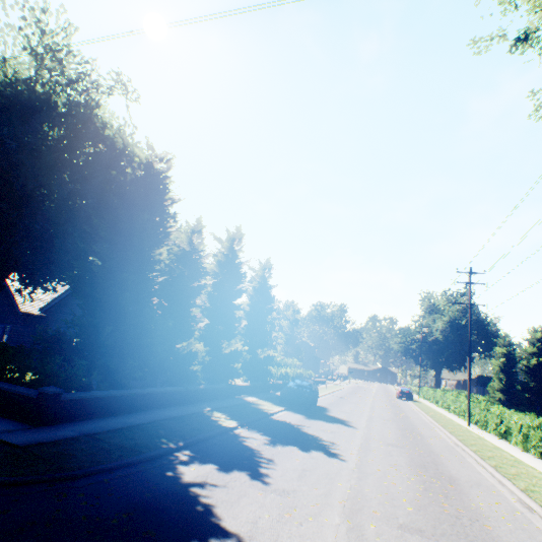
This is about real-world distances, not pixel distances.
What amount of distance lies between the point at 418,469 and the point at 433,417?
17.9 m

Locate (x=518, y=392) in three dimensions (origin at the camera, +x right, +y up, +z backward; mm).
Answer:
(37155, -18301, -47187)

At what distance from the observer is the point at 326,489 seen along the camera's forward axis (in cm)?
712

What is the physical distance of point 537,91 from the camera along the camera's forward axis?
11191mm

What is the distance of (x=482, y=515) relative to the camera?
274 inches

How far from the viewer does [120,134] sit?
641 inches

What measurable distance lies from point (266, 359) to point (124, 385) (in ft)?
47.3

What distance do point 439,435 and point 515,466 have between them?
5534 millimetres

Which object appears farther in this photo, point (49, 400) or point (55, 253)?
point (55, 253)

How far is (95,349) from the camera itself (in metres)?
11.3

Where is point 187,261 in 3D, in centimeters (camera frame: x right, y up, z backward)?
(-418, 44, -1647)

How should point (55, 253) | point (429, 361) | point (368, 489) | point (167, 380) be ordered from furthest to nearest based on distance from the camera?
point (429, 361) > point (167, 380) > point (55, 253) > point (368, 489)

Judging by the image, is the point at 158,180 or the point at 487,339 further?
the point at 487,339

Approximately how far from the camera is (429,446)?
13892 mm

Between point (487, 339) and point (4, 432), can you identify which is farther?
point (487, 339)

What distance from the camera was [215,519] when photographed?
5.17m

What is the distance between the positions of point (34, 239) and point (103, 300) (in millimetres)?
5356

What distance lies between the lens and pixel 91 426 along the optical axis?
357 inches

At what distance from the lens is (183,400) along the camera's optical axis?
14670 mm

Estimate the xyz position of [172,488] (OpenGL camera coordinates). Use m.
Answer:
(-1.87, -4.14, -6.08)

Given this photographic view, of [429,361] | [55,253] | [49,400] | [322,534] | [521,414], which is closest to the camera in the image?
[322,534]

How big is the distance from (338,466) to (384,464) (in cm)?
193

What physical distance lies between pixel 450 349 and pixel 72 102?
7433 cm
